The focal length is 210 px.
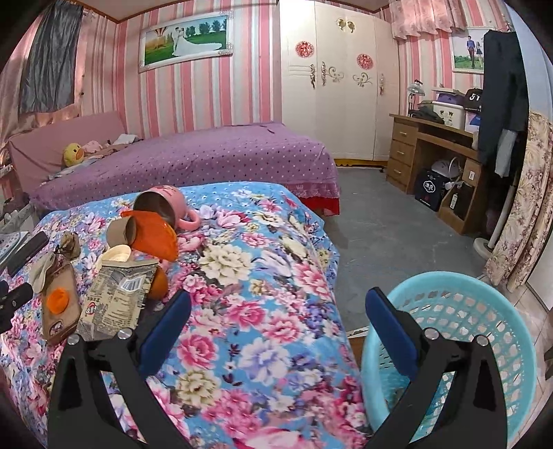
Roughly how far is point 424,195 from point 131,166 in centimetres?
217.5

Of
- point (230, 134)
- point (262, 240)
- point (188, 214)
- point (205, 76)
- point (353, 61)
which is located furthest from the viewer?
point (205, 76)

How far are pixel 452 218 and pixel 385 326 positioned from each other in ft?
5.667

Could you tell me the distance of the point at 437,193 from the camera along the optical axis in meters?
1.410

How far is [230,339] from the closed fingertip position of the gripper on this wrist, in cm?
7.6

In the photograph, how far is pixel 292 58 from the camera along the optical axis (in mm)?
1750

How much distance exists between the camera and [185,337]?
15.7 cm

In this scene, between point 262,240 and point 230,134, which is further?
point 230,134

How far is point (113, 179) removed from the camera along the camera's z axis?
2.743 feet

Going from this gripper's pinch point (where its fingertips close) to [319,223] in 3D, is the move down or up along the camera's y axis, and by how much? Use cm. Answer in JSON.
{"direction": "up", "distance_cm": 4.3}

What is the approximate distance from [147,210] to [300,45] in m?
2.440

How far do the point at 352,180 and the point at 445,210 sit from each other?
98.7 centimetres

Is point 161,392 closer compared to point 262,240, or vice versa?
point 161,392

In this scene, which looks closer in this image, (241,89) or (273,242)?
(273,242)

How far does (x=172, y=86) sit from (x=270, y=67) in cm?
133.5

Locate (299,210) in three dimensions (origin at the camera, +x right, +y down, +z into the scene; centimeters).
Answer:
(4.3, -3.1, 39.9)

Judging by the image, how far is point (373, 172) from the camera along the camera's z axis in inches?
89.74

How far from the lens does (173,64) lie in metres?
1.967

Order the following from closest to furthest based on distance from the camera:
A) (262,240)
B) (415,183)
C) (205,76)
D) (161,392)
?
(161,392), (262,240), (415,183), (205,76)

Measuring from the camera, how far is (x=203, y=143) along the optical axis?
1.171m

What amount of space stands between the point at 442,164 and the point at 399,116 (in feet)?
2.012

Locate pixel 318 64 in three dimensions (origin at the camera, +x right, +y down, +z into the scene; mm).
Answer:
(456, -1786, 1814)

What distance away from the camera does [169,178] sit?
2.960 ft

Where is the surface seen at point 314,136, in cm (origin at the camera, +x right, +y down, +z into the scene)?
(42.8, -102.5, 225.3)

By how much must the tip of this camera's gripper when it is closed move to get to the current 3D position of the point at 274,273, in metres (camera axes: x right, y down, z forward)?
(-0.004, 0.013, 0.093)

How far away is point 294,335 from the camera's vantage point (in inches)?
6.35

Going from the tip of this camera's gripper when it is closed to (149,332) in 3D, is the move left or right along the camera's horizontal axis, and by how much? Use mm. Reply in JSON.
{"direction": "left", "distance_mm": 52}
